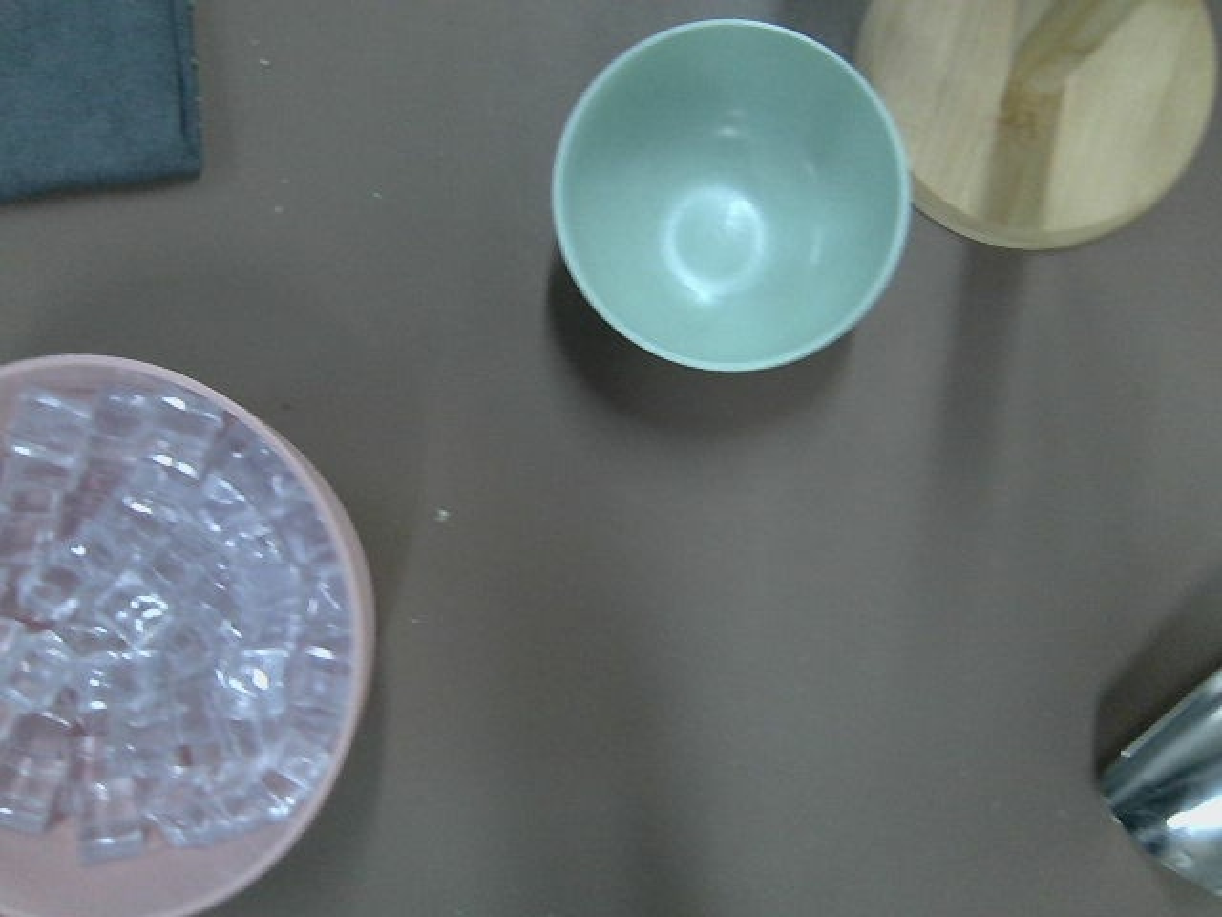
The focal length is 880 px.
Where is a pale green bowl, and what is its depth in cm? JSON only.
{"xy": [732, 170], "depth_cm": 38.1}
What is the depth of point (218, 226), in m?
0.40
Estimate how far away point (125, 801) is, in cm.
34.5
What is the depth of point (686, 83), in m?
0.36
